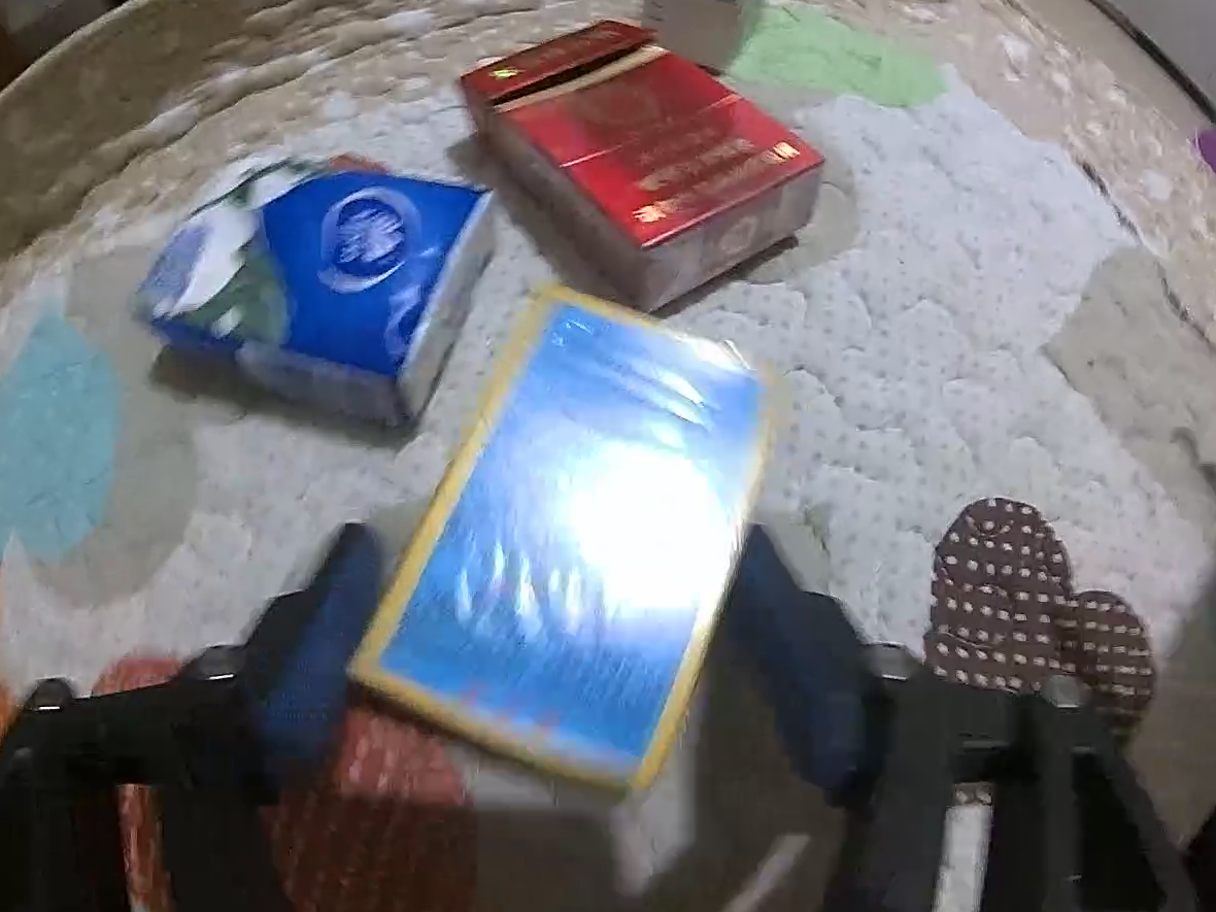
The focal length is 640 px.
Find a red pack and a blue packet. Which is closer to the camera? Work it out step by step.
Red pack: at (665, 170), depth ≈ 13.9 cm
Blue packet: at (556, 598), depth ≈ 10.0 cm
Depths: 10.0 < 13.9
Answer: blue packet
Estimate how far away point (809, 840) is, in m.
0.089
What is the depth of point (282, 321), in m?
0.120
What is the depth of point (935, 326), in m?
0.144
